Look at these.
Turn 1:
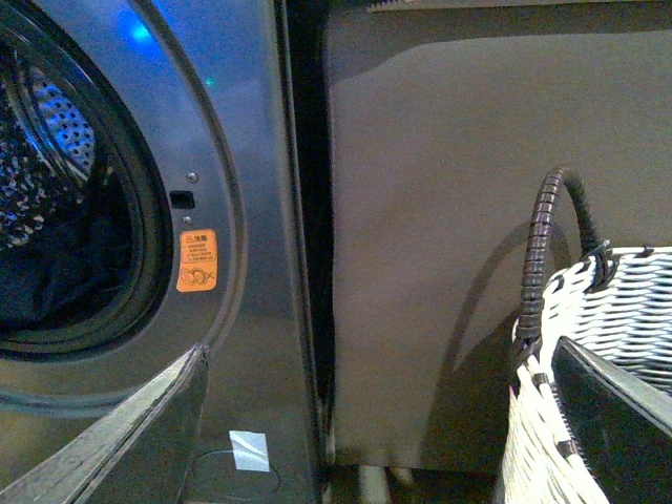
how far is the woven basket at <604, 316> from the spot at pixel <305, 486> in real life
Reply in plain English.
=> Estimated: 361 millimetres.
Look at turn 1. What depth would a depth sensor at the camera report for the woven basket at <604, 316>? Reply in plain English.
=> Roughly 343 millimetres.
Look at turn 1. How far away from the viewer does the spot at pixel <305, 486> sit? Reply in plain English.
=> The depth is 477 millimetres.
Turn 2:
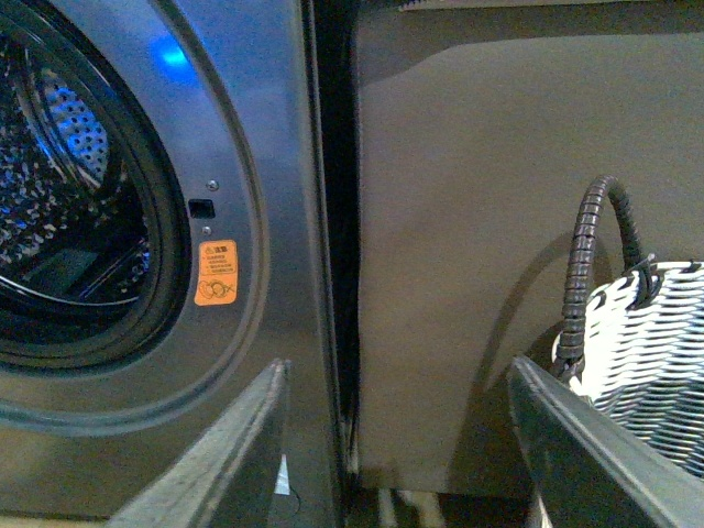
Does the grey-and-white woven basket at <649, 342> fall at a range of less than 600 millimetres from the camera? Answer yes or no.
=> Yes
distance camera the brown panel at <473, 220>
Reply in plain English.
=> Its depth is about 325 millimetres.
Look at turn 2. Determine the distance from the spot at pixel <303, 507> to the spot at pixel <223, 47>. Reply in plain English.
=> Just about 458 millimetres.
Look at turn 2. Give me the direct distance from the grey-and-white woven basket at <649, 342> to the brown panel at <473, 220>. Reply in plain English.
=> Roughly 175 millimetres in a straight line.
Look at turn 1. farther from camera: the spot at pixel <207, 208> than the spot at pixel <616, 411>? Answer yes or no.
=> Yes
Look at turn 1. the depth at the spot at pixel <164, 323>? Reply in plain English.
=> Looks like 393 millimetres.
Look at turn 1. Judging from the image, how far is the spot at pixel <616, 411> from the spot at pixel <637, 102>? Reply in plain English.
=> That's roughly 284 millimetres.
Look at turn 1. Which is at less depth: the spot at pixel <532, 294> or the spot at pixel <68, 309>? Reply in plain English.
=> Pretty sure it's the spot at pixel <532, 294>.
